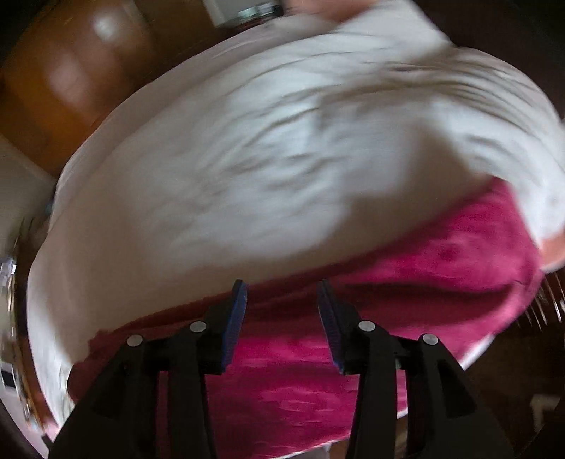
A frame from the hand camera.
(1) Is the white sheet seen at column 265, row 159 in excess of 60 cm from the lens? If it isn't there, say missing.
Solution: no
